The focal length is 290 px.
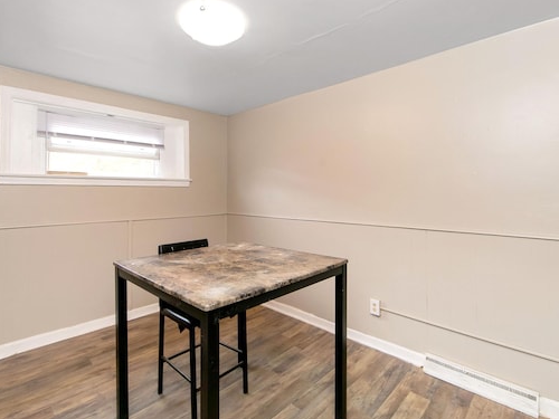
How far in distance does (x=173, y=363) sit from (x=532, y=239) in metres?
2.49

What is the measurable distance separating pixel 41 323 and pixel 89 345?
431 mm

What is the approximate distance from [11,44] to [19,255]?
4.99 feet

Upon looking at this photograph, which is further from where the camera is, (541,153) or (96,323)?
(96,323)

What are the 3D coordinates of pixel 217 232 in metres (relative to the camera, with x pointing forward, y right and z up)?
(3.56, -0.79, -0.29)

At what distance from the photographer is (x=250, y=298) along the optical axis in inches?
45.1

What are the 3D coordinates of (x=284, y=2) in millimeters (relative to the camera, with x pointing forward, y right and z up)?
(1426, 23, 1059)

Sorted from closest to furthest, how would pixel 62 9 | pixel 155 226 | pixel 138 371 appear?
pixel 62 9 → pixel 138 371 → pixel 155 226

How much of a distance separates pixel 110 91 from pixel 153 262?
1939 mm

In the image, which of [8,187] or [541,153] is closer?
[541,153]

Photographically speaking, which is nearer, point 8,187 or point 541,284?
point 541,284

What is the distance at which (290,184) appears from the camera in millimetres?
2995

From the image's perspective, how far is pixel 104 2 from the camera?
1.36 metres

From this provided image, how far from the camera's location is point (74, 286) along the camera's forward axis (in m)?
2.42

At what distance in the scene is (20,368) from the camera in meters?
1.97

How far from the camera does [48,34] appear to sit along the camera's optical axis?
1615 mm

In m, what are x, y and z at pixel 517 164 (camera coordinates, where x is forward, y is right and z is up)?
(1.80, 1.43, 0.27)

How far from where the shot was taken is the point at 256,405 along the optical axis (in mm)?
1739

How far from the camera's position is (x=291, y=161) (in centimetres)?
297

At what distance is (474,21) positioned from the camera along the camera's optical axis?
166 cm

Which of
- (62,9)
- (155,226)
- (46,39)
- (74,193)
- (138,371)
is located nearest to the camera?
(62,9)

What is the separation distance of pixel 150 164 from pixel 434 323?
3.05 m

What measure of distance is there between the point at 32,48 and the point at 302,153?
2223 mm
